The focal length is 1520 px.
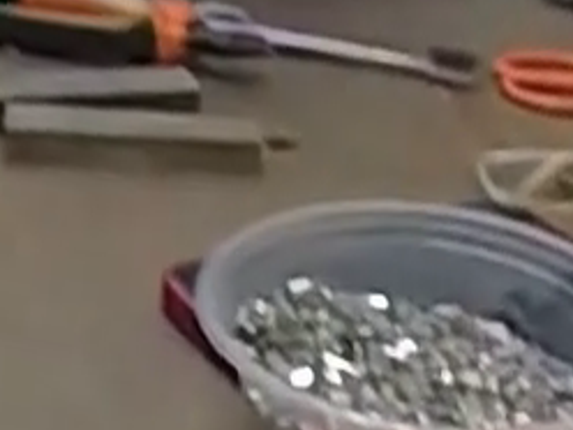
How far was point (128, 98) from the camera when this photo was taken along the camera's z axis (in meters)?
0.69

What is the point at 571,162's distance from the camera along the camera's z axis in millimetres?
680

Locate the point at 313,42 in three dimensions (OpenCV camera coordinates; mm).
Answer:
(14, -93, 829)

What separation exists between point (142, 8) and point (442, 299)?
0.34m

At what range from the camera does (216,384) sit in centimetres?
51.8

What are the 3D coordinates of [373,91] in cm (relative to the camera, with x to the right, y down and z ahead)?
(4.8, -6.8, 84.8)

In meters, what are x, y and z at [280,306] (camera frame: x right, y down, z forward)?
(-0.002, 0.029, 0.485)

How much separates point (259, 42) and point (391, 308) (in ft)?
1.05

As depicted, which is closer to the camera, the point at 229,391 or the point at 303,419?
the point at 303,419

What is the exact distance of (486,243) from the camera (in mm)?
516

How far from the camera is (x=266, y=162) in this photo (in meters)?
0.70

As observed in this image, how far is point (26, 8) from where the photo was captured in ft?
2.75

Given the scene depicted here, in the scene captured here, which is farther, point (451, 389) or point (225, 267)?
point (225, 267)

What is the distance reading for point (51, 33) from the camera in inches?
31.48

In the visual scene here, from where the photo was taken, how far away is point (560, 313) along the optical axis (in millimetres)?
519

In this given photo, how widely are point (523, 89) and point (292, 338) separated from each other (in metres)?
0.39

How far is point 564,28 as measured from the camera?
3.097 feet

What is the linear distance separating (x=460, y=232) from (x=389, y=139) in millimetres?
298

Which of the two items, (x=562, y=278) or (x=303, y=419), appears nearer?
(x=303, y=419)

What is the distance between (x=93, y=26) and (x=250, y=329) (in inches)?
15.58

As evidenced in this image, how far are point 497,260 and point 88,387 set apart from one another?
0.14m
